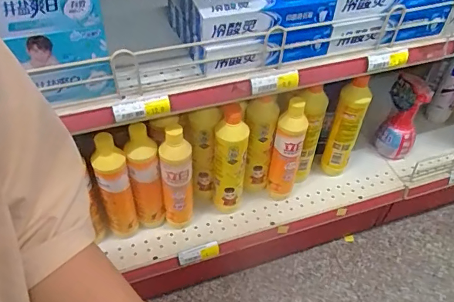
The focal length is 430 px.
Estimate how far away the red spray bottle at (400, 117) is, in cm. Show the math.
Edges: (417, 76), (385, 158)
True size ≈ 19.7 cm
Size in the image = √((417 − 385)² + (158 − 76)²) = 88 px
Depth = focal length × true size ÷ size in the image = 430 × 19.7 ÷ 88 = 96.3 cm
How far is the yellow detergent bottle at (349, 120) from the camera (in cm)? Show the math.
Edges: (364, 75), (330, 176)
True size ≈ 21.5 cm
Size in the image = √((364 − 330)² + (176 − 75)²) = 107 px
Depth = focal length × true size ÷ size in the image = 430 × 21.5 ÷ 107 = 86.4 cm
